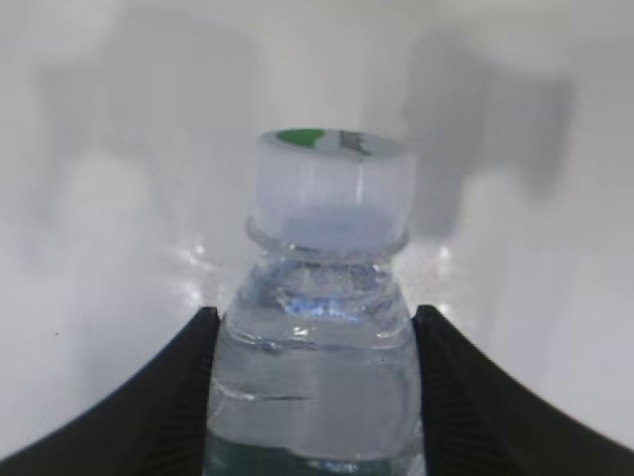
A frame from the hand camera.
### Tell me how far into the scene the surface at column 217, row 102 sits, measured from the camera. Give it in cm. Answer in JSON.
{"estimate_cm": 14.0}

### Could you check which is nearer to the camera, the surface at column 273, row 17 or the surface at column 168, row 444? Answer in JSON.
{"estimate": "surface at column 168, row 444"}

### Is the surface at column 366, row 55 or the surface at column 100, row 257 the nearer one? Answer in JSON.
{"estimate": "surface at column 366, row 55"}

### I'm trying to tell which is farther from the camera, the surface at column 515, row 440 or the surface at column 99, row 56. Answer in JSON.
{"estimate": "surface at column 99, row 56"}

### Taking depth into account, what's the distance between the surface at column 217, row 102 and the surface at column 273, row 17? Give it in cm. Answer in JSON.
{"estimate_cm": 2.8}

